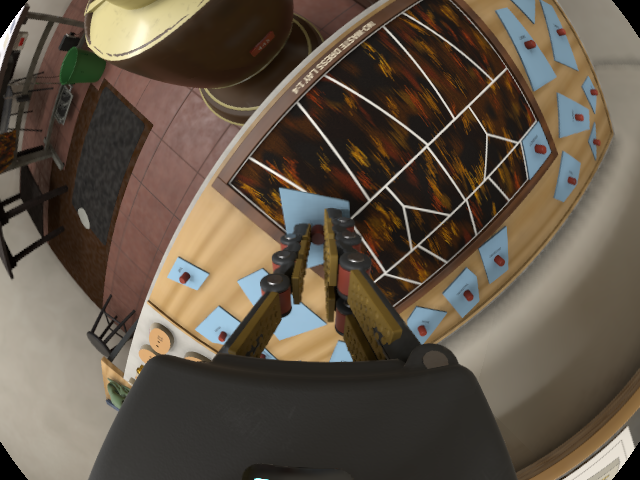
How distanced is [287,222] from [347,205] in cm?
5.1

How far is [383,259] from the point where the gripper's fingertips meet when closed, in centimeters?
13.4

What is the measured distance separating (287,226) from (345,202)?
5.2cm

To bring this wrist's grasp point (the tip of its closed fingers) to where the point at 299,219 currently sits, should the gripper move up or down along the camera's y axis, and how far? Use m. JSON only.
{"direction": "up", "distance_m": 0.020}

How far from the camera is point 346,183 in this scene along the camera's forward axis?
23.7 centimetres

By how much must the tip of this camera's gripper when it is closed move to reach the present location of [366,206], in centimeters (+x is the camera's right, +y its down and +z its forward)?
(5.4, -4.0, 7.8)

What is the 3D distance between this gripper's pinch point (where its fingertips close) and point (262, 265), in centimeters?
15.1

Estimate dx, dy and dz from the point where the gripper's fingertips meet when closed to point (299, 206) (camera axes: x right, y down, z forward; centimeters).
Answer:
(-1.4, -3.0, 1.3)

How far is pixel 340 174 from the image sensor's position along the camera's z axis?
233mm

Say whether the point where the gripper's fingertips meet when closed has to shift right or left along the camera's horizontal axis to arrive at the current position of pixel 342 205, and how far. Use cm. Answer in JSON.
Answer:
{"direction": "right", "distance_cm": 2.0}

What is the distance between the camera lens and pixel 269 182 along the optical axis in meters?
0.238

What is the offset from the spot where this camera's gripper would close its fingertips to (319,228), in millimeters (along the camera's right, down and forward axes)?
(2, -12, 10)

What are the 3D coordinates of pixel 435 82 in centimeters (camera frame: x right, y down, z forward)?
(12.5, -17.1, 18.3)

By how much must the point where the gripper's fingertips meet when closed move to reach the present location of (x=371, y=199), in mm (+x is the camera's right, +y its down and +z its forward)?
(59, -47, 74)

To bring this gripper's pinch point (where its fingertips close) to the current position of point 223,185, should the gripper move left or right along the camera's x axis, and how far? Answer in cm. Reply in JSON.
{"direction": "left", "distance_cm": 10.5}

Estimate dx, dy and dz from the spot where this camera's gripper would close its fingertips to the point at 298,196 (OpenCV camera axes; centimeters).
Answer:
(-1.5, -3.7, 1.0)

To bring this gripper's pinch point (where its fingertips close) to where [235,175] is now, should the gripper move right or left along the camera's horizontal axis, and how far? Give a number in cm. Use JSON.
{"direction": "left", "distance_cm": 9.2}

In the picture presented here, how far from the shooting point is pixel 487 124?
196 millimetres

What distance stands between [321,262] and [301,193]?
64 millimetres

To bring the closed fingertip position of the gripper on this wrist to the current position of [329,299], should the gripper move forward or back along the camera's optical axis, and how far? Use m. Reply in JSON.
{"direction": "back", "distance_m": 0.052}
